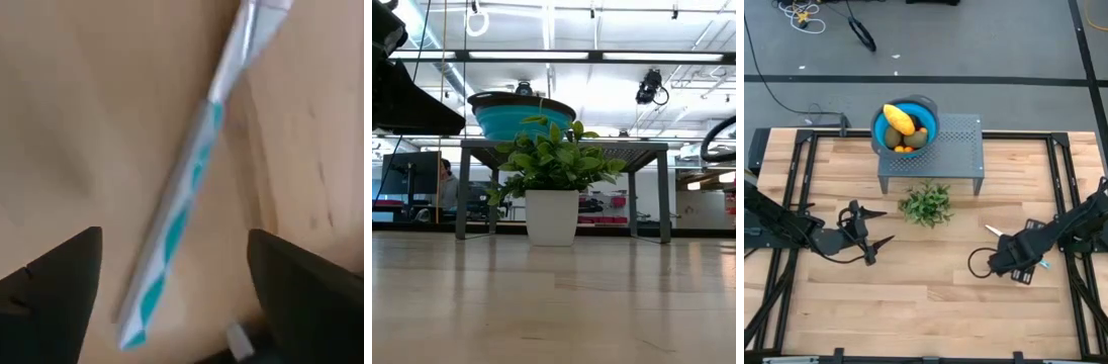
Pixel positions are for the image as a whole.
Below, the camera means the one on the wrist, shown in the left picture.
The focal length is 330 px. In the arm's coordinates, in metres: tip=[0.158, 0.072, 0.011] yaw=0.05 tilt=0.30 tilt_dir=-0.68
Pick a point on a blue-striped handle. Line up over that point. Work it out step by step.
Blue-striped handle: at (183, 211)
Where the gripper would land: (161, 194)
Offset right in the image ≈ 0.009 m
Offset up in the image ≈ -0.010 m
Image right, in the arm's axes = (cos(yaw), sin(yaw)) = (cos(0.05), sin(0.05)) = (0.999, 0.050)
Image up, in the arm's axes = (-sin(yaw), cos(yaw)) = (-0.050, 0.999)
Move = offset right × image right + offset up × image up = 0.009 × (0.999, 0.050) + (-0.010) × (-0.050, 0.999) = (0.009, -0.010) m
New position = tip + move = (0.158, 0.072) + (0.009, -0.010) = (0.167, 0.062) m
Length of the move = √(0.009² + (-0.010)²) = 0.013 m
Lined up already (within 0.02 m)? 0.013 < 0.02, so yes
